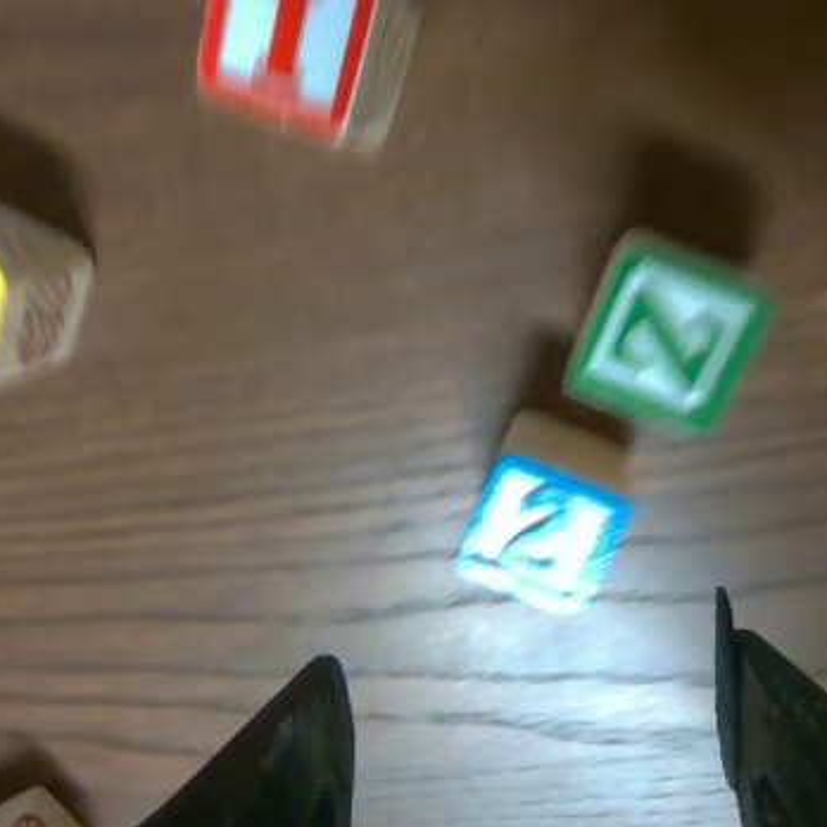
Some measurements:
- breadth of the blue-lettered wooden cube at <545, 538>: 3.0 cm
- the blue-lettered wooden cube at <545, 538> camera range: 16.0 cm
